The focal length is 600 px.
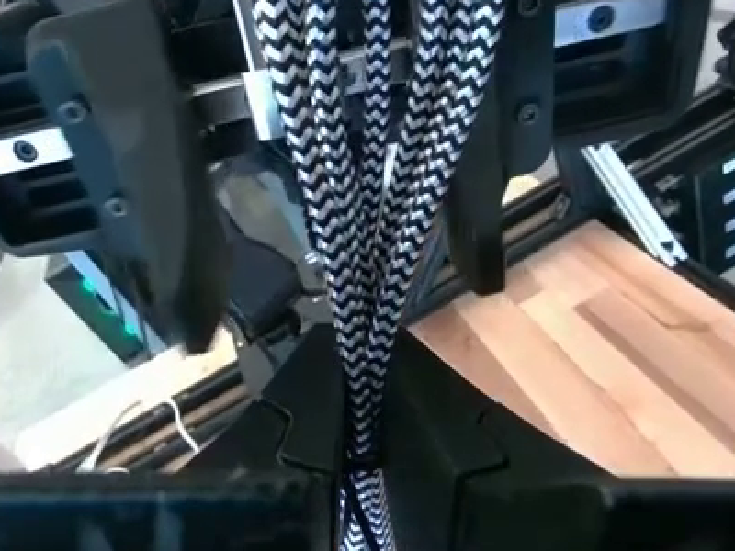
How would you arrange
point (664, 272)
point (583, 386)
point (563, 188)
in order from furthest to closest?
point (563, 188)
point (664, 272)
point (583, 386)

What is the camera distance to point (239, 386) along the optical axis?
687 millimetres

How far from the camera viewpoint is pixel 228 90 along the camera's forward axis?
13.8 centimetres

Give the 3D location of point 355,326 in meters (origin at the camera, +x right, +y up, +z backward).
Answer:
(-0.002, -0.007, -0.086)

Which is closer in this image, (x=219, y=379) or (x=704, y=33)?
(x=704, y=33)

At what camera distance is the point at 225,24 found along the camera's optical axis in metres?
0.136

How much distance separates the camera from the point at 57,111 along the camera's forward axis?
0.122m

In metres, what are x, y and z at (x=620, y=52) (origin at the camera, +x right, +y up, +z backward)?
(0.063, 0.056, -0.155)

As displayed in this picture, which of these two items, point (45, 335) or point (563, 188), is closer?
point (563, 188)

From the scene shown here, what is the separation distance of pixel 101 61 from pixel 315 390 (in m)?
0.079

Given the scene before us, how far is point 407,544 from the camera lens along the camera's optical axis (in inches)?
3.19

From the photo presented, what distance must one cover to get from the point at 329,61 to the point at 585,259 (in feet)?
2.059

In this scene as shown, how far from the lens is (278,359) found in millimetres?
633

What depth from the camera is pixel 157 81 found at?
0.108 m

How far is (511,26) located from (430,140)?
0.059 metres

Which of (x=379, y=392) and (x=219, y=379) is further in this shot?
(x=219, y=379)

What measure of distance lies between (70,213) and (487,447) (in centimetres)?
13.3

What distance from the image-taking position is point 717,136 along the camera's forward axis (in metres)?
0.697

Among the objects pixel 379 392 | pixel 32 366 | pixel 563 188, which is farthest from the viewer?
pixel 32 366

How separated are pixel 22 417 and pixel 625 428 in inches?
93.80

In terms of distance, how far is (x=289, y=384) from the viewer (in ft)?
0.262

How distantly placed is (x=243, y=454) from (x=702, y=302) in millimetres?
593

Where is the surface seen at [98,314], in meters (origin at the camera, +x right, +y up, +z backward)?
(-0.985, -0.146, -2.089)
